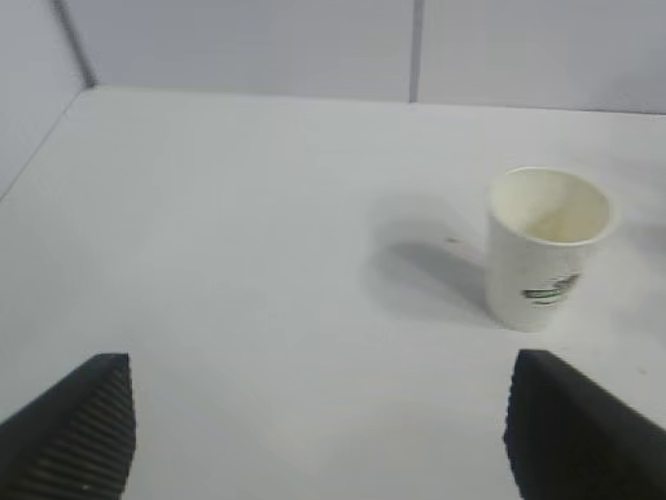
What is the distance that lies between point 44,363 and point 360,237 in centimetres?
28.9

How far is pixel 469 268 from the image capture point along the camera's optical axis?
0.593m

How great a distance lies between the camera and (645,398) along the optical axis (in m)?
0.495

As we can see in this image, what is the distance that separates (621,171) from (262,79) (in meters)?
0.422

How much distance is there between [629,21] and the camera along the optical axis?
0.704 m

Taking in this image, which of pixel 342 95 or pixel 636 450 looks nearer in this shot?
pixel 636 450

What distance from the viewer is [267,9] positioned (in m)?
0.746

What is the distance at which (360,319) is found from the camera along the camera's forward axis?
55.2 cm

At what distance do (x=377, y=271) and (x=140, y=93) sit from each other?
0.418 meters

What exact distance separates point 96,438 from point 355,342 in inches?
17.19

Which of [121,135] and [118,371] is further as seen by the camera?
[121,135]

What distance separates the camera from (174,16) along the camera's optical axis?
0.768 meters

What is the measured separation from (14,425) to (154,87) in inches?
31.79

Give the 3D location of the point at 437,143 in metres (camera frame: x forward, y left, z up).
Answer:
(0.742, -0.116, 0.119)

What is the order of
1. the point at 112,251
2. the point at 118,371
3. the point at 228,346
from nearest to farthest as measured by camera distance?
the point at 118,371, the point at 228,346, the point at 112,251

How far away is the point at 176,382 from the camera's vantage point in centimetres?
50.7

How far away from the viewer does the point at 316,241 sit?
62.4 cm

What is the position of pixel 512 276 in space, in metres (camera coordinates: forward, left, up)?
(0.491, -0.131, -0.019)

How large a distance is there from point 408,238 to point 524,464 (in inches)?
20.12

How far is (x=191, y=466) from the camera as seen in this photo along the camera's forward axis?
1.496 ft

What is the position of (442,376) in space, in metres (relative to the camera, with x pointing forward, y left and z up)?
(0.509, -0.083, -0.096)

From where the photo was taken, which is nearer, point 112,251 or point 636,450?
point 636,450

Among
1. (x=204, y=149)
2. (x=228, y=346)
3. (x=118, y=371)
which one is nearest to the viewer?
(x=118, y=371)
